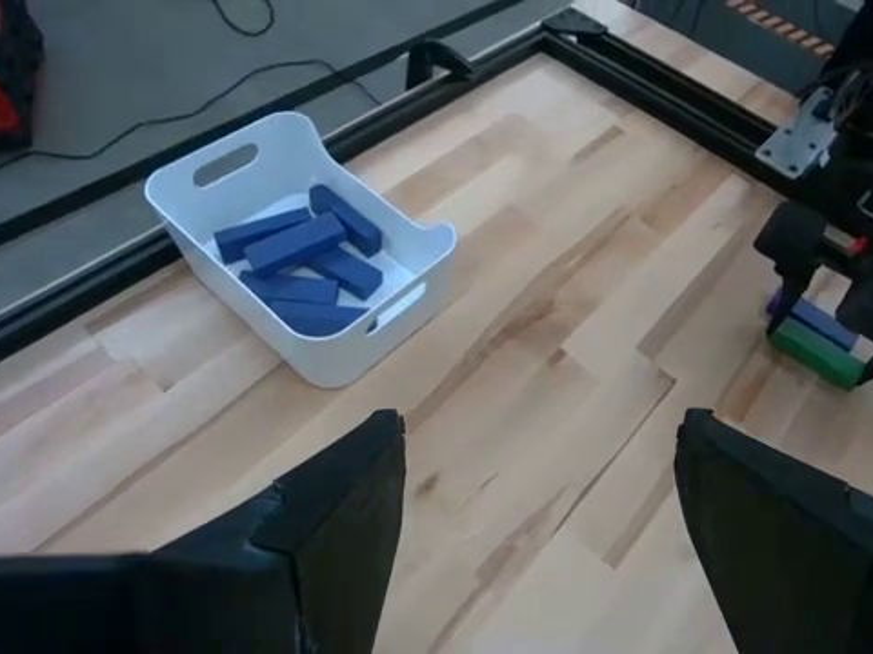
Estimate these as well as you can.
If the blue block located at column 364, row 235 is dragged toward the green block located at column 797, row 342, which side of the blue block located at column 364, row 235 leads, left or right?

Right

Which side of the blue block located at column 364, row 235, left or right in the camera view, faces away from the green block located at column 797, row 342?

Left

